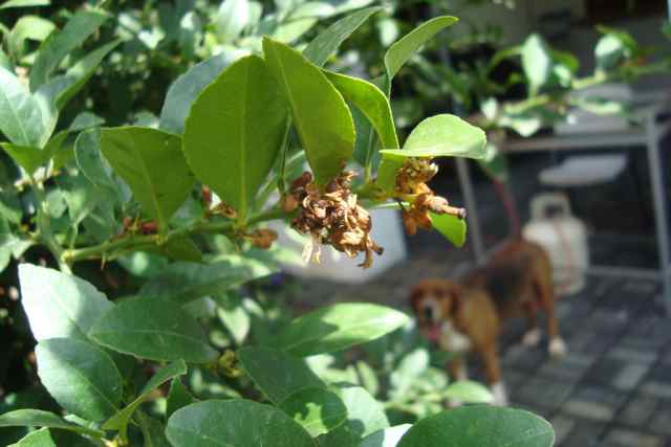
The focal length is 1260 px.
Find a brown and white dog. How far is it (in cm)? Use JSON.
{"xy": [490, 308], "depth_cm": 471.2}
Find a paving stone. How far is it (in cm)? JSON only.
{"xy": [594, 403], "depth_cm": 452.0}
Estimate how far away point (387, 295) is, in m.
5.82
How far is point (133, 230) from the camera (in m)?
2.27
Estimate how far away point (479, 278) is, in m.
4.84
